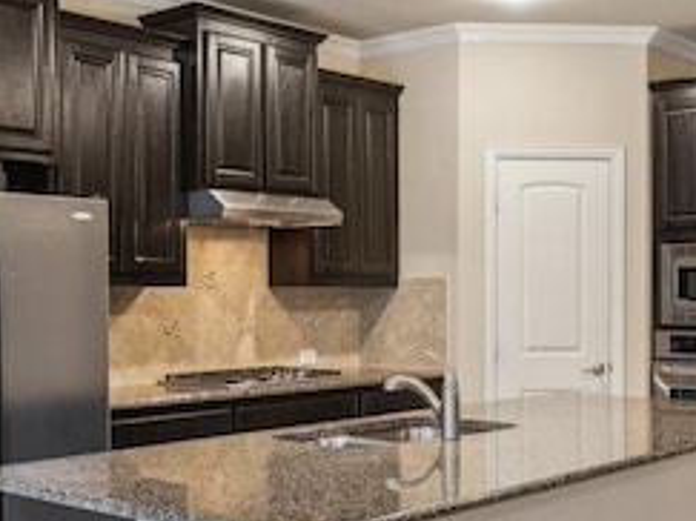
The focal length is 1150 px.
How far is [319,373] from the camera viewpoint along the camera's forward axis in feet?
18.6

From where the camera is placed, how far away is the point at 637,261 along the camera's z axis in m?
5.91

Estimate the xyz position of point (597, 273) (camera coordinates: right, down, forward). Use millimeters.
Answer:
(1288, 68, 5881)

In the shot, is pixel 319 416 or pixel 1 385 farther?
pixel 319 416

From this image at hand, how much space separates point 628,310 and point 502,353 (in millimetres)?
695

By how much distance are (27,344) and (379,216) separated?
2553 millimetres

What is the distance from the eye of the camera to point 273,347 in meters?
5.82

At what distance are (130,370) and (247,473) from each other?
2648 millimetres

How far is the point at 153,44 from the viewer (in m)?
4.86

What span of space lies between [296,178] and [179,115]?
670mm

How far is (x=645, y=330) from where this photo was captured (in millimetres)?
5908

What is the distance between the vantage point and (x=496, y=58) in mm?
5906

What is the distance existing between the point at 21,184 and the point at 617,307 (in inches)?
119

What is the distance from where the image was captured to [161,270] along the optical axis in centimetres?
487

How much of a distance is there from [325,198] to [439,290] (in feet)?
2.71

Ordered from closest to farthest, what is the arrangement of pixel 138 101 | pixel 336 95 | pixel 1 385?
pixel 1 385 → pixel 138 101 → pixel 336 95

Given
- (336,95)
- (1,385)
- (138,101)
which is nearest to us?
(1,385)

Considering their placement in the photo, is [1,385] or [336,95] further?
[336,95]

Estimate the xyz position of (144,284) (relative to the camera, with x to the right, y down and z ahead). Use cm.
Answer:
(-85, 10, 483)

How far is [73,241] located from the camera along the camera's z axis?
396cm

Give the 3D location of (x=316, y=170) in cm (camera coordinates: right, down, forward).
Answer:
(-15, -43, 552)

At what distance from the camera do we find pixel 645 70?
19.5ft

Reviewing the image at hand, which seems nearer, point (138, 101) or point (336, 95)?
point (138, 101)
